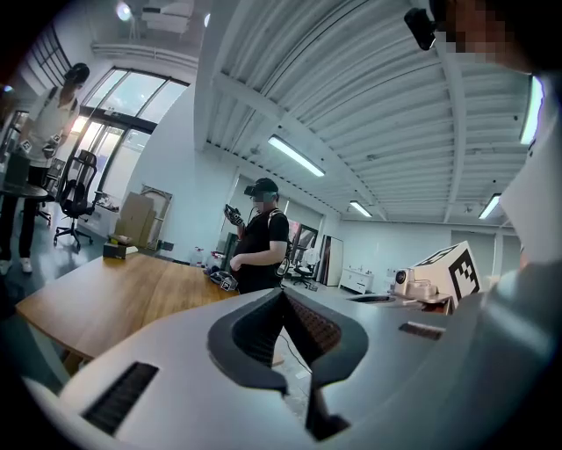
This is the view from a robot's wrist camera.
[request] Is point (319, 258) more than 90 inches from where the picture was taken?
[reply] Yep.
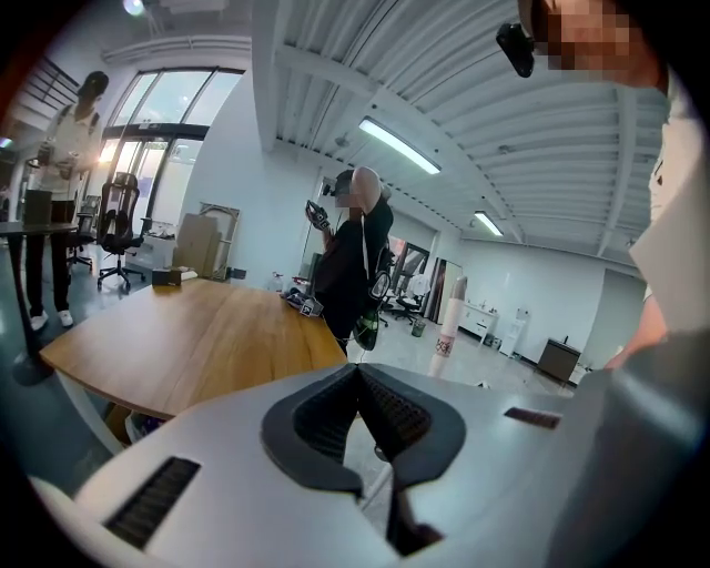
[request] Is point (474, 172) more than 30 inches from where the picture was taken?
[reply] Yep.
